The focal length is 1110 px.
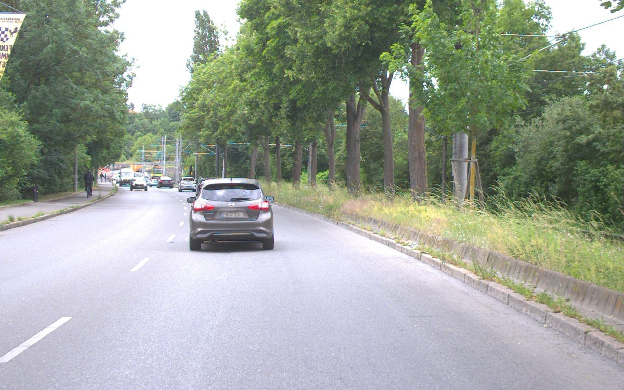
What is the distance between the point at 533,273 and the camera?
47.3 feet

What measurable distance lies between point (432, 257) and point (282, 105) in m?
31.6

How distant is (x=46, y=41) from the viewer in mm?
64379

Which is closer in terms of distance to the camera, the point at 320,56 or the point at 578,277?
the point at 578,277

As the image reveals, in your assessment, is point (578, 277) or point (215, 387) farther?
point (578, 277)

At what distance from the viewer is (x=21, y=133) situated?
4950cm

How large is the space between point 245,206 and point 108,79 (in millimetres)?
48886

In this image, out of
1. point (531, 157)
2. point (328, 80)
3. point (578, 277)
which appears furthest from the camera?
point (531, 157)

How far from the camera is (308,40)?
4162 cm

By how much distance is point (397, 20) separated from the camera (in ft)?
110

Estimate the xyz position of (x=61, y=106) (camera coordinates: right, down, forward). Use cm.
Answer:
(-1387, -468, 6209)

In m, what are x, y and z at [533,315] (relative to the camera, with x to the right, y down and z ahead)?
(2.46, 1.36, 12.25)

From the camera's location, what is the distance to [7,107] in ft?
172

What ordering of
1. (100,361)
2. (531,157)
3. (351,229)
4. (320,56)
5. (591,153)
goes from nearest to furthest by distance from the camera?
(100,361), (351,229), (320,56), (591,153), (531,157)

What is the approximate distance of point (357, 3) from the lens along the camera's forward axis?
34.4 meters

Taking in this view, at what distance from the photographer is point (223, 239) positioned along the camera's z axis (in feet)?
73.6

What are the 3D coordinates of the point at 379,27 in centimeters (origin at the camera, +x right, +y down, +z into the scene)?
(211, -494, 3391)

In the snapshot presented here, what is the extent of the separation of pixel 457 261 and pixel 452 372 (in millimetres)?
9374

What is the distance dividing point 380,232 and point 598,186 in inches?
1135

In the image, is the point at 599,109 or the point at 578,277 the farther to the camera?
the point at 599,109

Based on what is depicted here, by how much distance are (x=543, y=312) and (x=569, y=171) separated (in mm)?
48388

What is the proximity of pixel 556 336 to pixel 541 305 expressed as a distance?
4.77ft

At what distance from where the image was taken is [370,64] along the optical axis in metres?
38.6
